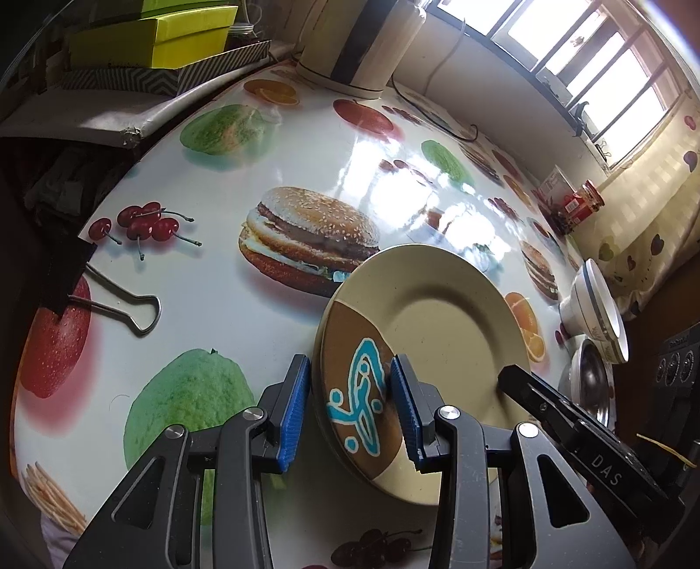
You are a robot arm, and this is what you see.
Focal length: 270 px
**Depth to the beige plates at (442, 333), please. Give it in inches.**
6.0 in

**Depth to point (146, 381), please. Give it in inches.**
3.9 in

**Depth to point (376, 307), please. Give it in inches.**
5.3 in

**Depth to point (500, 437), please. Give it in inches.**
2.5 in

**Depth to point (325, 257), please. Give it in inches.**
6.7 in

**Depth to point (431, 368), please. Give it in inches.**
5.5 in

